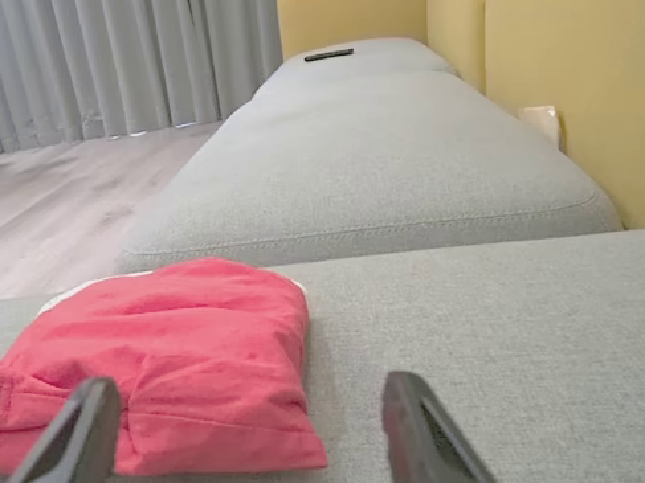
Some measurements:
* **3D distance between the spot at (231,418) and the spot at (437,260):** 274 mm
* **dist the spot at (282,138) to the spot at (4,445):** 814 mm
* **distant one of the spot at (412,410), the spot at (437,260):** The spot at (437,260)
* **distance from the spot at (580,185) to the spot at (412,410):** 698 mm
* **closer to camera (the spot at (580,185) vs the spot at (282,138)):** The spot at (580,185)
* **depth of the spot at (231,418):** 231 mm
